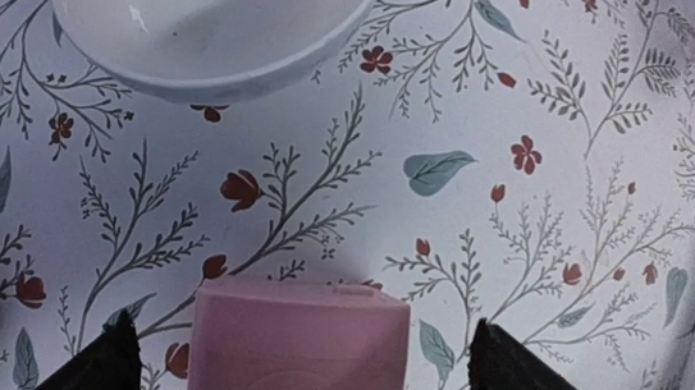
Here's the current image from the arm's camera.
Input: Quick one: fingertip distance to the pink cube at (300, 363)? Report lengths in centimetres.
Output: 1.2 cm.
